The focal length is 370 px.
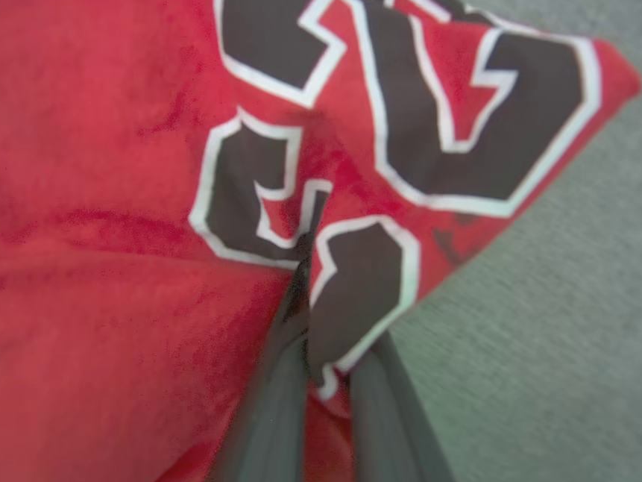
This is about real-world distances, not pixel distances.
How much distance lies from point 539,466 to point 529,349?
1.42 inches

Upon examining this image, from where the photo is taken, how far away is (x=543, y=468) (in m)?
0.105

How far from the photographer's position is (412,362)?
3.95 inches

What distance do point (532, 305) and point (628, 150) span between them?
0.189 feet

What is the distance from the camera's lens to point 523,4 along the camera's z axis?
0.353 ft

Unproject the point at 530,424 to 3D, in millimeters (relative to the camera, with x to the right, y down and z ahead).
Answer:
(61, 53, 104)

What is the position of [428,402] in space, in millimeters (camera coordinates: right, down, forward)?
(30, 45, 101)

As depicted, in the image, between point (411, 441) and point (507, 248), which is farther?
point (507, 248)

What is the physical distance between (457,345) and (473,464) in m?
0.036

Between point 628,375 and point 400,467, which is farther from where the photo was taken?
point 628,375

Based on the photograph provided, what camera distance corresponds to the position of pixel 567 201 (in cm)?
10.6

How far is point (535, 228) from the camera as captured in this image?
0.342ft

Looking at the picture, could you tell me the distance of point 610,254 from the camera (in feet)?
0.351

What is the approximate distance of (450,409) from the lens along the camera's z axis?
10.2 centimetres

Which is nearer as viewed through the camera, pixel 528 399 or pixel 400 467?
pixel 400 467

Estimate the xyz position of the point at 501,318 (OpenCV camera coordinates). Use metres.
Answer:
(0.051, 0.022, 0.103)

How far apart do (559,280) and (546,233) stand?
0.014 metres

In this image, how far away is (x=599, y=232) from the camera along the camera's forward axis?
0.107 m

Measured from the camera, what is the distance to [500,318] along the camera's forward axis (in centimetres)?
10.3

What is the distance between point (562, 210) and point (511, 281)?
26mm
